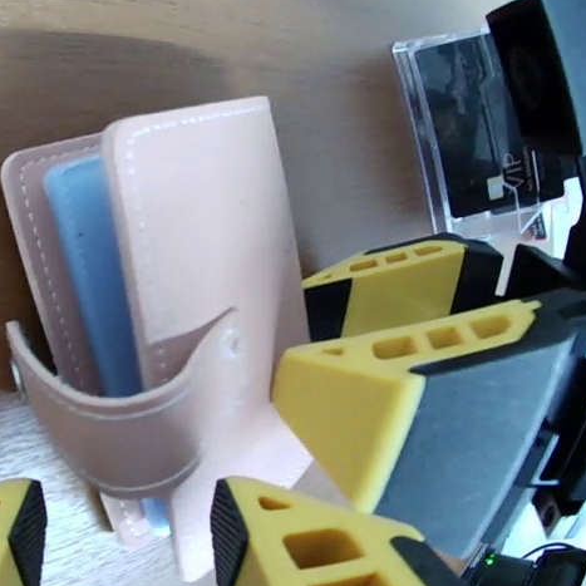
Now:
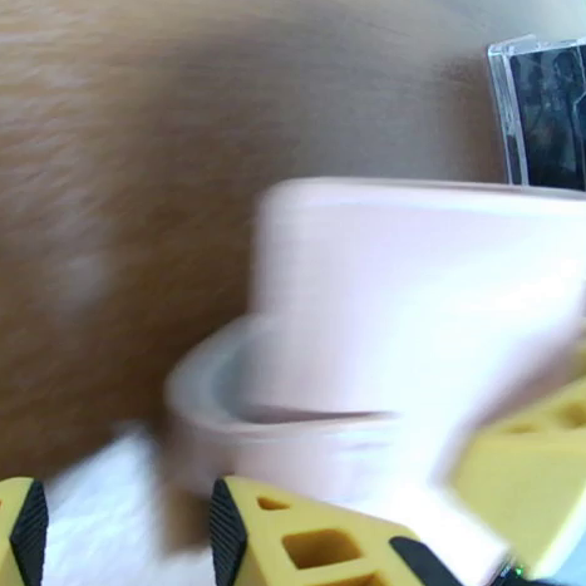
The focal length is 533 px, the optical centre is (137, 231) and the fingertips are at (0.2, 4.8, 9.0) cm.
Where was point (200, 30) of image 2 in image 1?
[98, 31]
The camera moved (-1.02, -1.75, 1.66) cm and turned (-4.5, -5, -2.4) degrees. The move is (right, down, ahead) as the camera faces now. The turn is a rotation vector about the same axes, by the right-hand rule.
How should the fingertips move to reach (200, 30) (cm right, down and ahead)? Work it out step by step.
In image 1: (98, 31)
Lens distortion: too large to triangulate
Estimated depth: about 10.5 cm
Right of the camera: about 1.3 cm
Down from the camera: about -4.2 cm
Offset = (right, down, depth) - fingertips = (1.3, -4.2, 10.5) - (0.2, 4.8, 9.0) = (1.1, -9.0, 1.5) cm
If I closed now, would that point be between the fingertips? no
